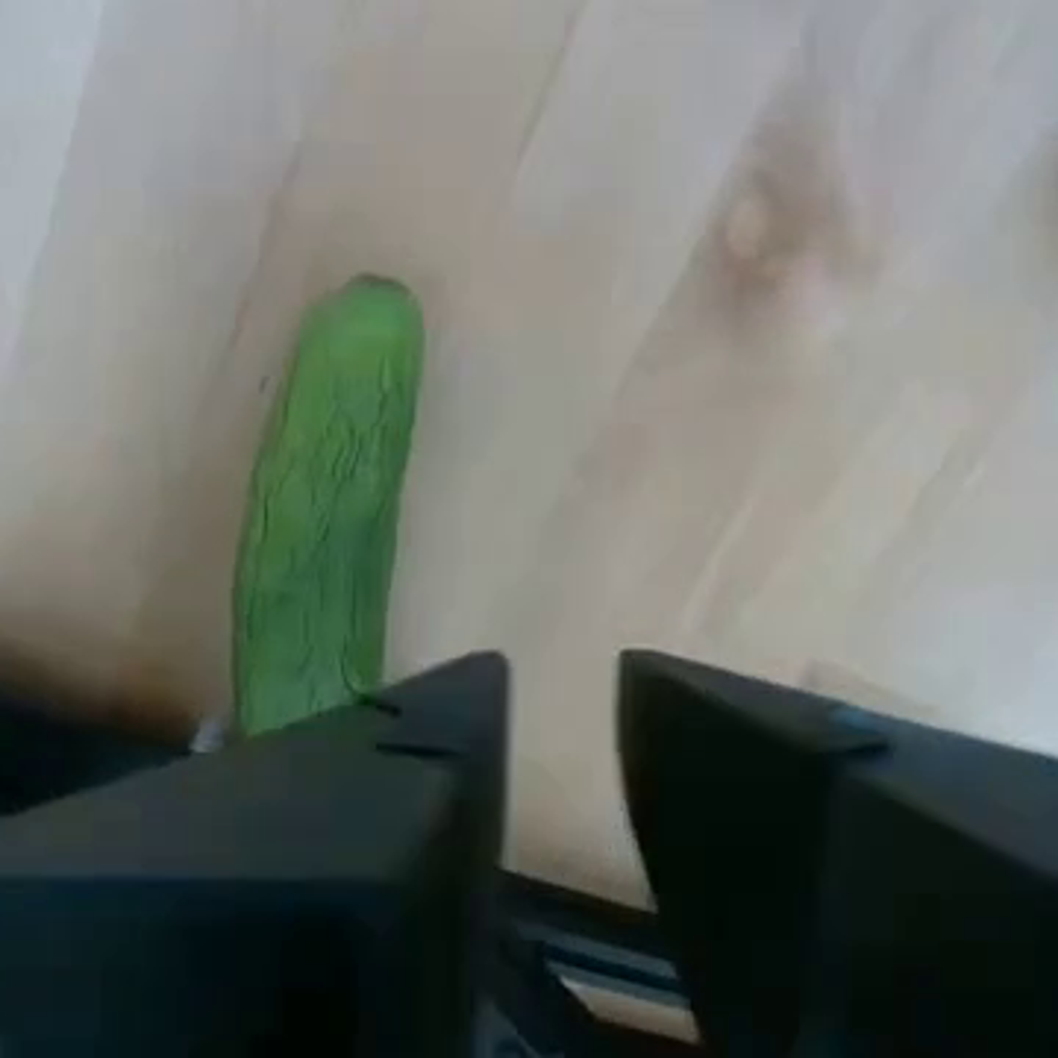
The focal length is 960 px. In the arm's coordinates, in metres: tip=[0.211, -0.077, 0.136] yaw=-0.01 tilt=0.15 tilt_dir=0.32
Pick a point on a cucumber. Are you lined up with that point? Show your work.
Cucumber: at (336, 445)
Going straight down, the gripper lands at: (440, 450)
Gap right in the picture ≈ -0.026 m
Gap up in the picture ≈ 0.008 m
Picture right, in the arm's axes = (cos(yaw), sin(yaw)) = (cos(-0.01), sin(-0.01)) = (1.000, -0.010)
Picture up, in the arm's axes = (-sin(yaw), cos(yaw)) = (0.010, 1.000)
Move = gap right × picture right + gap up × picture up = -0.026 × (1.000, -0.010) + 0.008 × (0.010, 1.000) = (-0.026, 0.008) m
New position = tip + move = (0.211, -0.077) + (-0.026, 0.008) = (0.185, -0.069) m
Distance to move = √((-0.026)² + 0.008²) = 0.027 m
Lined up (within 0.02 m)? 0.027 ≥ 0.02, so no
